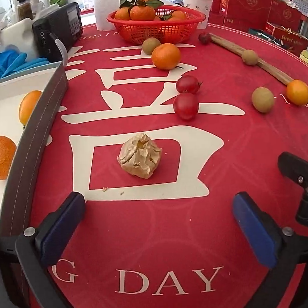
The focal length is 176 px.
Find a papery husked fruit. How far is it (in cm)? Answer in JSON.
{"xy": [139, 159], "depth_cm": 10.4}
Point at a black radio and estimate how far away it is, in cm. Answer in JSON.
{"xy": [58, 31], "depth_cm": 20.9}
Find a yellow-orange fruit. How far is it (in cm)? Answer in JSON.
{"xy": [297, 92], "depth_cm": 15.9}
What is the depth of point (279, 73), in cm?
20.8
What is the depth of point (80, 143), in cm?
14.2
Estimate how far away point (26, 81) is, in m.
0.174
